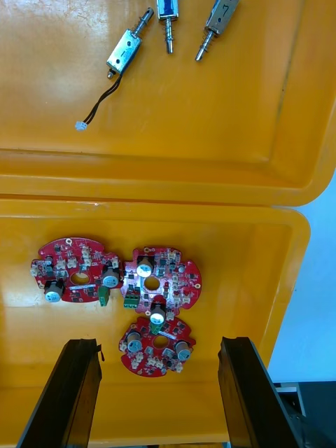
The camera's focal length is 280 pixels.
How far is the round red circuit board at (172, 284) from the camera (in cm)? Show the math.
Real size ≈ 8.6 cm
Endpoints: (124, 272), (200, 291)
Size in pixels = √((200 - 124)² + (291 - 272)²) = 78 px
Distance from the camera = focal length · real size / size in pixels = 280 · 8.6 / 78 = 30.9 cm
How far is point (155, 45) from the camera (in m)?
0.221
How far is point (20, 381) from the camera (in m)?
0.356
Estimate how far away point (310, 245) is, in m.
0.309
